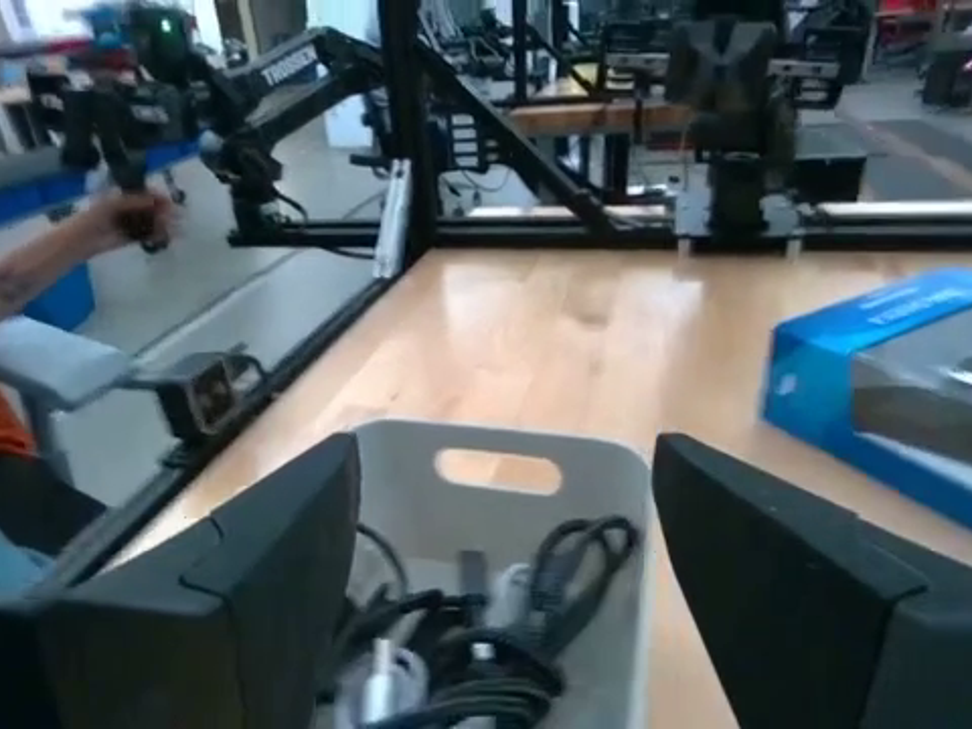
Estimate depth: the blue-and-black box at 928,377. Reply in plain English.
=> The camera depth at the blue-and-black box at 928,377 is 13.1 inches.
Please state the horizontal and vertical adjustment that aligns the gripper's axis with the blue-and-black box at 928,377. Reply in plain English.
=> Aligning the claw with the blue-and-black box at 928,377 in the tool frame takes 9.3 inches right and 2.6 inches down.
